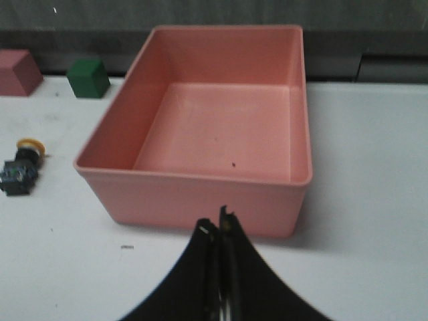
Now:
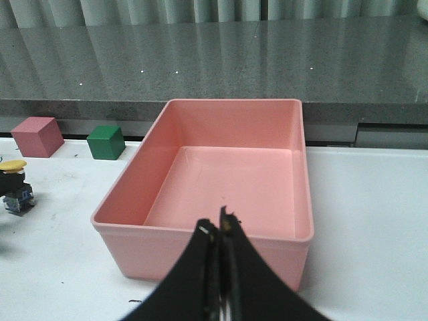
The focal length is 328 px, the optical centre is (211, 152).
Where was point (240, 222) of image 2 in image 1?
[234, 164]
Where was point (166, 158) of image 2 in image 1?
[154, 97]
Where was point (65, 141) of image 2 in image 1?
[44, 78]
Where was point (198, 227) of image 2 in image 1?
on the gripper
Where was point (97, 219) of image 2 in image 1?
[81, 163]
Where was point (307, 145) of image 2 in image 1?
[307, 81]
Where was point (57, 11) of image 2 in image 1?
out of view
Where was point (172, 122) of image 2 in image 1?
[159, 55]
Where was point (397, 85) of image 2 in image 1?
[408, 11]
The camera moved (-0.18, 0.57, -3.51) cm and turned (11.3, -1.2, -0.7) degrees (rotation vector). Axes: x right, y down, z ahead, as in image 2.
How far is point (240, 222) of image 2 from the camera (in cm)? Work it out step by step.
Same point in image 1: (234, 164)
Lens distortion: small
With the camera's turn undone = (234, 164) rotated by (-11.3, 1.2, 0.7) degrees = (241, 231)
Disparity in y = 231 - 222 = 9 px, too small to triangulate
Estimated depth ≈ 47.5 cm
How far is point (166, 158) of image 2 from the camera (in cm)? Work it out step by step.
Same point in image 1: (154, 97)
Lens distortion: small
With the camera's turn undone = (154, 97) rotated by (-11.3, 1.2, 0.7) degrees = (162, 162)
Disparity in x = 162 - 166 = -4 px, too small to triangulate
Estimated depth ≈ 58.0 cm
